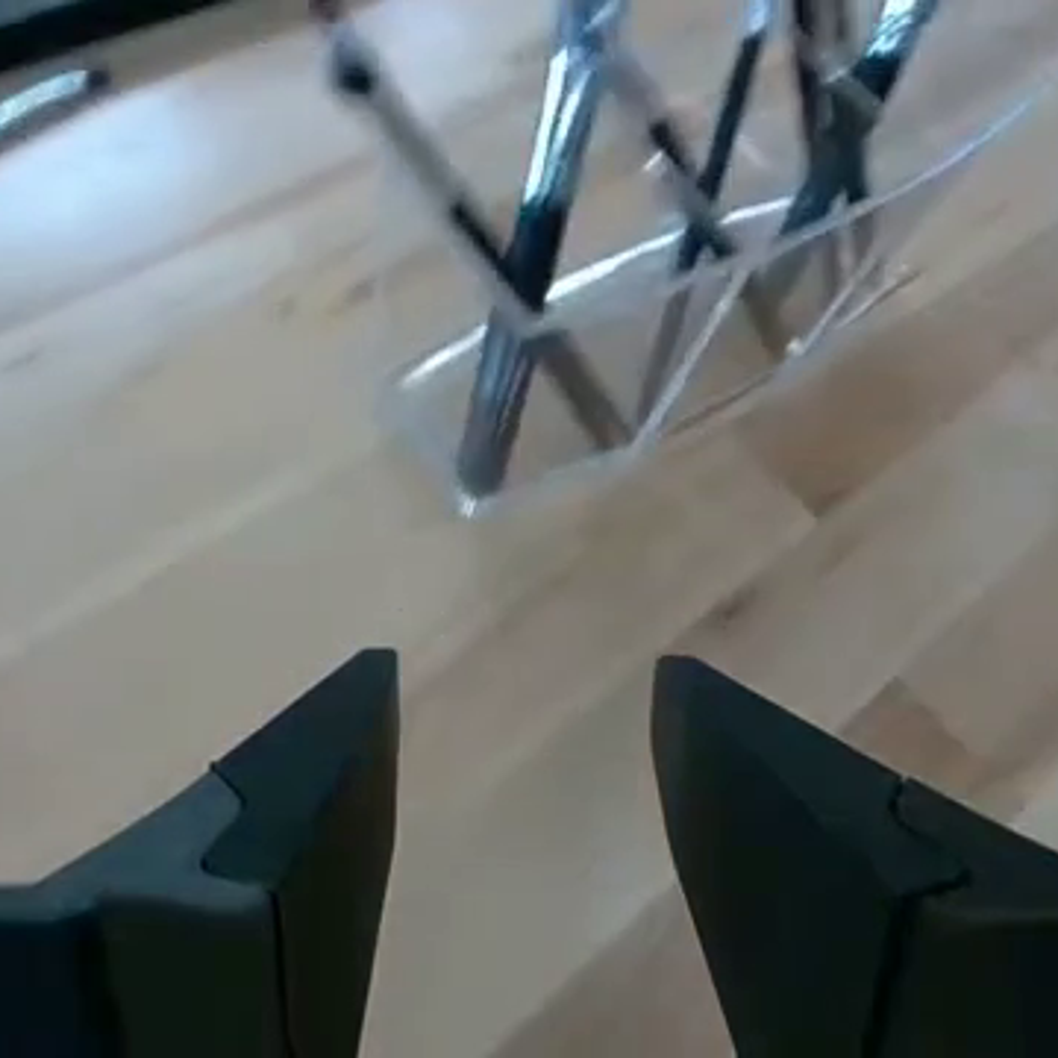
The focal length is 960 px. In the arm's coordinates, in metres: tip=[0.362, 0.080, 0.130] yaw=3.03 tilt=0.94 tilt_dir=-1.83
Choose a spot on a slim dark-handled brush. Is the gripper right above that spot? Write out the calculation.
Slim dark-handled brush: pixel (60, 92)
Going straight down, the gripper lands at: (398, 915)
Gap right in the picture: about -0.121 m
Gap up in the picture: about 0.246 m
Picture right, in the arm's axes = (cos(yaw), sin(yaw)) = (cos(3.03), sin(3.03)) = (-0.994, 0.111)
Picture up, in the arm's axes = (-sin(yaw), cos(yaw)) = (-0.111, -0.994)
Move = gap right * picture right + gap up * picture up = -0.121 * (-0.994, 0.111) + 0.246 * (-0.111, -0.994) = (0.093, -0.258) m
Target = tip + move = (0.362, 0.080) + (0.093, -0.258) = (0.455, -0.178) m
Distance to move = sqrt(0.093^2 + (-0.258)^2) = 0.274 m
Lined up (within 0.02 m)? 0.274 >= 0.02, so no
